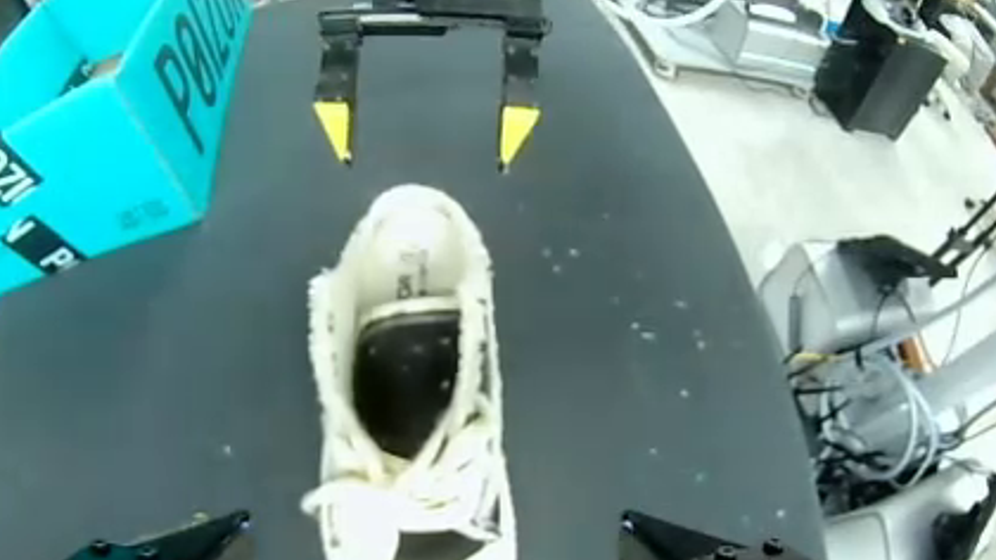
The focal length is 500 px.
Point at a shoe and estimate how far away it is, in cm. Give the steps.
Position in the image: (411, 506)
Edges: (323, 432), (498, 416)
Size in pixels = sqrt((498 - 323)^2 + (432 - 416)^2) = 176 px
Physical size: about 7.3 cm
Depth = focal length * physical size / size in pixels = 500 * 7.3 / 176 = 20.7 cm
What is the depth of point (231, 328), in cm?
32.2
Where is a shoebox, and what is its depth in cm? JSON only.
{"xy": [74, 155], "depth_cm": 26.5}
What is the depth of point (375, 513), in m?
0.192
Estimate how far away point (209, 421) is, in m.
0.295
